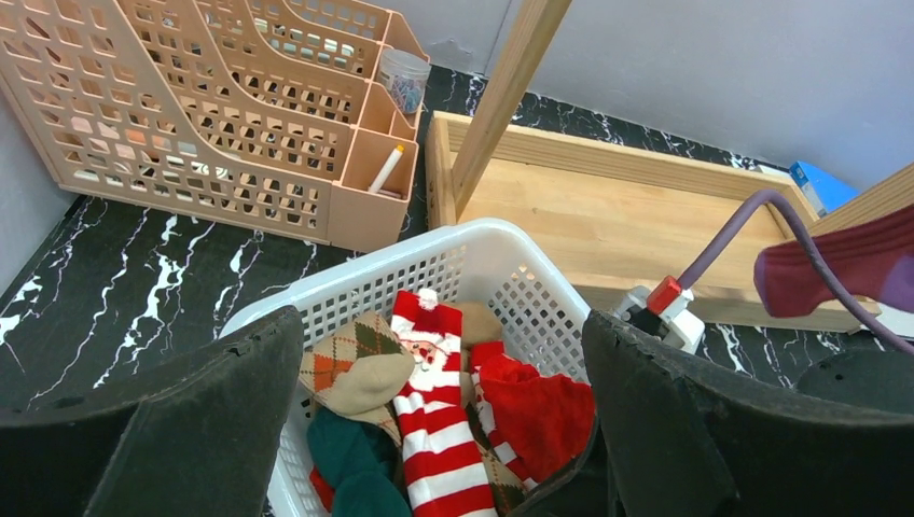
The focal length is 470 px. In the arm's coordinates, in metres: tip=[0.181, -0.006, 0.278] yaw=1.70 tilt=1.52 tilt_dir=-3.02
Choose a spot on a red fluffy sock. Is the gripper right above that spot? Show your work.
Red fluffy sock: at (537, 415)
Going straight down, the gripper lands at: (363, 464)
Gap right in the image ~ 0.120 m
Gap up in the image ~ 0.040 m
Image right, in the arm's axes = (cos(yaw), sin(yaw)) = (cos(1.70), sin(1.70)) = (-0.129, 0.992)
Image up, in the arm's axes = (-sin(yaw), cos(yaw)) = (-0.992, -0.129)
Move = gap right * image right + gap up * image up = 0.120 * (-0.129, 0.992) + 0.040 * (-0.992, -0.129) = (-0.055, 0.114) m
Goal = tip + move = (0.181, -0.006) + (-0.055, 0.114) = (0.126, 0.108) m
Length of the move = sqrt((-0.055)**2 + 0.114**2) = 0.127 m
Lined up (within 0.02 m)? 0.127 >= 0.02, so no
